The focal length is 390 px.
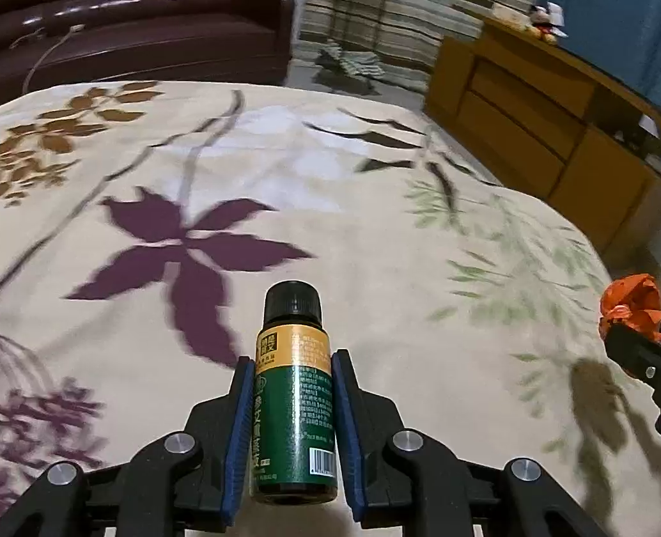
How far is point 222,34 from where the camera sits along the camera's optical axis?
157.9cm

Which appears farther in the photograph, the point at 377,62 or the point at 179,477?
the point at 377,62

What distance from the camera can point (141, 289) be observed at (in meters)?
0.178

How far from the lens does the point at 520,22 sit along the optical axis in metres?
1.424

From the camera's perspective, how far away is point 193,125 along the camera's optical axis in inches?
12.79

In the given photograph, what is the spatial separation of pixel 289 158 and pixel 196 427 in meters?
0.230

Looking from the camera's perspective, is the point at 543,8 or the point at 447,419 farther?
the point at 543,8

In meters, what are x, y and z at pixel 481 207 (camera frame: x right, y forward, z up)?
(0.122, 0.298, 0.049)

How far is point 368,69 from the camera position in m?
2.042

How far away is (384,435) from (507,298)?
17.9 centimetres

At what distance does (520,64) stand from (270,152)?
62.32 inches

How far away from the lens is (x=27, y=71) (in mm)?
1086

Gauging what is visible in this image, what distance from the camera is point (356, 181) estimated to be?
0.928 feet

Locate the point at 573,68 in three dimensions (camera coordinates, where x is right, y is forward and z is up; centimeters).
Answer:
(93.1, 112.5, 74.2)

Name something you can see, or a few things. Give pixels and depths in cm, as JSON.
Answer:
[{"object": "small green bottle", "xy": [295, 410], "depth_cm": 9.6}]

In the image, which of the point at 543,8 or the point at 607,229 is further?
the point at 543,8

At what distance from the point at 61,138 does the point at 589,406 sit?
42.7 cm

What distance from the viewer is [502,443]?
0.161 meters
